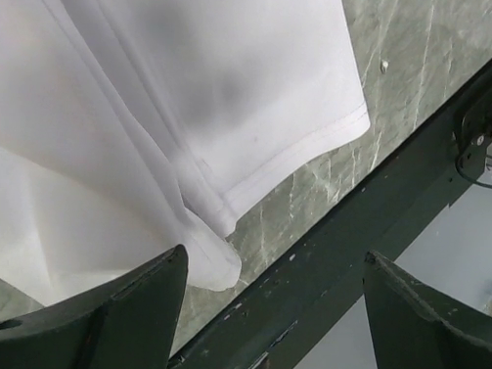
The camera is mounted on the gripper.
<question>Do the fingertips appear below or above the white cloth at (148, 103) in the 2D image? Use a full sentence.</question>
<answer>The fingertips appear below the white cloth at (148, 103) in the 2D image.</answer>
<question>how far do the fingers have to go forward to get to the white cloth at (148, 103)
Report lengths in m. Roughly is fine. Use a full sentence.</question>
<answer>The gripper's remaining advance to be level with the white cloth at (148, 103) is 0.07 m.</answer>
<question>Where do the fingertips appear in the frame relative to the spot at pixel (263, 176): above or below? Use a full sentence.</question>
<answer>The fingertips appear below the spot at pixel (263, 176) in the frame.</answer>
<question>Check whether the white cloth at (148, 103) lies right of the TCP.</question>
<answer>no</answer>
